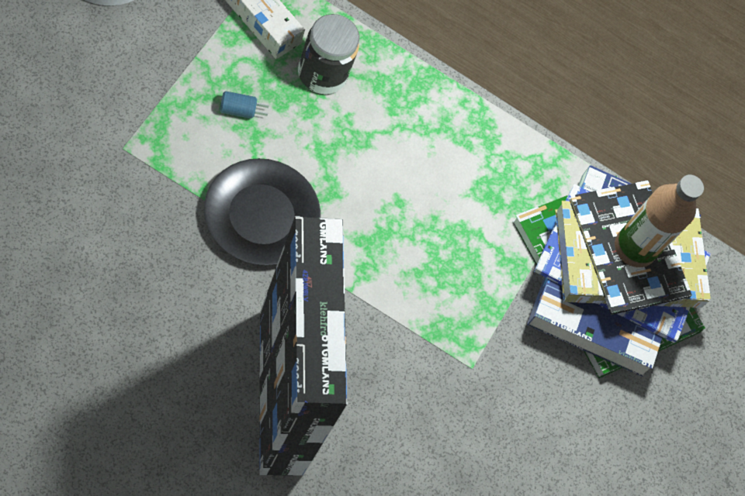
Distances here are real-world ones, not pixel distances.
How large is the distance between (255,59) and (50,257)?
1.352ft

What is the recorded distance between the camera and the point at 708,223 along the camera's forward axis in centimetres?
309.8

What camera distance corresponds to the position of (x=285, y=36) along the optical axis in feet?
6.555

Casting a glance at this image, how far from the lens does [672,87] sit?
3222 mm

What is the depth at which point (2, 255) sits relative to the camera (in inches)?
72.17

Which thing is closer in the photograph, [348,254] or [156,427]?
[156,427]

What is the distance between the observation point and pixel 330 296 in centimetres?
157.1

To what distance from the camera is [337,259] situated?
5.218 ft

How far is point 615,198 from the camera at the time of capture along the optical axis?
1.925m

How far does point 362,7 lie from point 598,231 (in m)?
1.377

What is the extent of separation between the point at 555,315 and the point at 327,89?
44.6cm

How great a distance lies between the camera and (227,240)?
188.9cm

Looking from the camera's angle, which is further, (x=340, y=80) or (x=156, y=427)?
(x=340, y=80)

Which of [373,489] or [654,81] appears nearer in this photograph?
[373,489]

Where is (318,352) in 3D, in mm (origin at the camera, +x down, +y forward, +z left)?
(112, 1542, 58)

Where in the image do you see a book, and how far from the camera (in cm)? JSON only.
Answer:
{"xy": [608, 267], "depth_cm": 188.1}

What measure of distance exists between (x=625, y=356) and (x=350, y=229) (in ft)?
1.323

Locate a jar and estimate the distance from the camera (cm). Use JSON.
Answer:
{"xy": [329, 53], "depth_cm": 192.5}

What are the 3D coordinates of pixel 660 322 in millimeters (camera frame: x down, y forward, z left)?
(99, 1908, -381)
